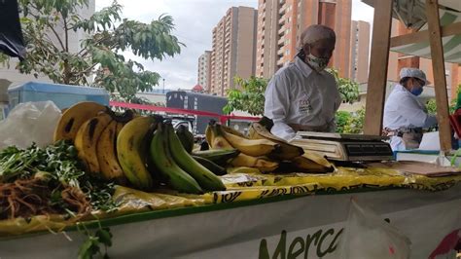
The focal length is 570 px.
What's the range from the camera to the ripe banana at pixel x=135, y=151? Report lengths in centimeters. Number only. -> 142.9
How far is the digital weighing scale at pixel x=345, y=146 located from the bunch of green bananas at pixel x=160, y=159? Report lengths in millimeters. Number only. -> 869
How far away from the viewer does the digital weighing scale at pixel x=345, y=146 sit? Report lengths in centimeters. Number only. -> 209.2
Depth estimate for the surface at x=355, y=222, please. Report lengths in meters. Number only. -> 1.892
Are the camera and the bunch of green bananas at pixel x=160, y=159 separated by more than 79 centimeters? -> yes
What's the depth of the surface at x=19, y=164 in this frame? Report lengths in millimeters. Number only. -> 1306
